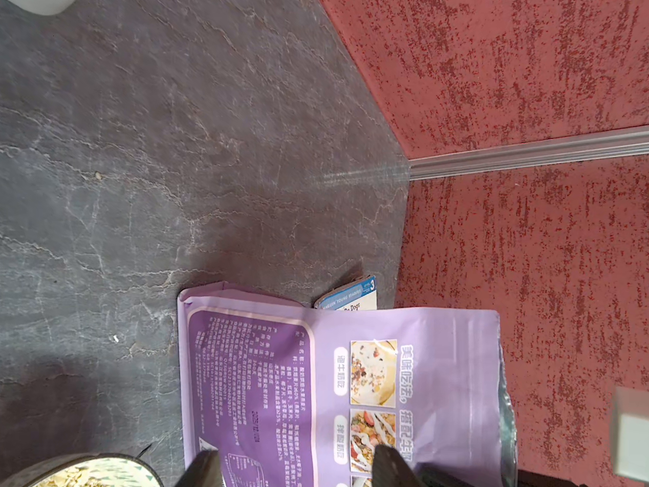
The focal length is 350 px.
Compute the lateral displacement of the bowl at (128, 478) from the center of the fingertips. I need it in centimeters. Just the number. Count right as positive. -9.7
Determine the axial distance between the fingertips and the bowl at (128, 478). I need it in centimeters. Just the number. 6.5
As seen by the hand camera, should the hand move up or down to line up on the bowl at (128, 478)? down
